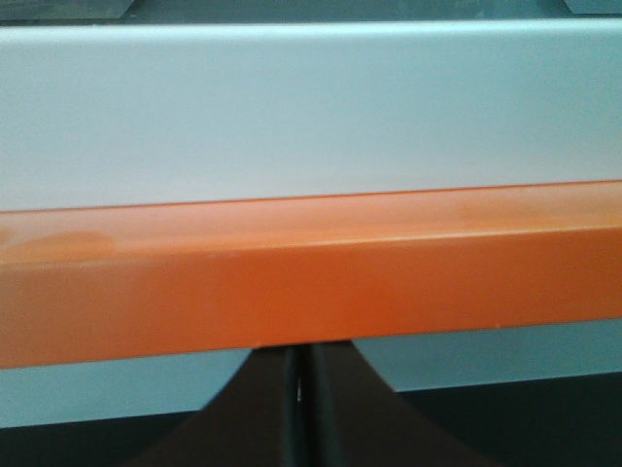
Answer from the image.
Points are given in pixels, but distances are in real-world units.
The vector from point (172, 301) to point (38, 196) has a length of 41 millimetres.
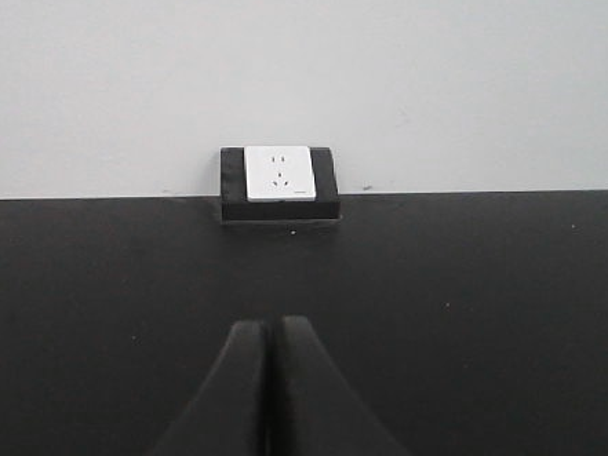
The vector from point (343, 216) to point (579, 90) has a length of 361 millimetres.
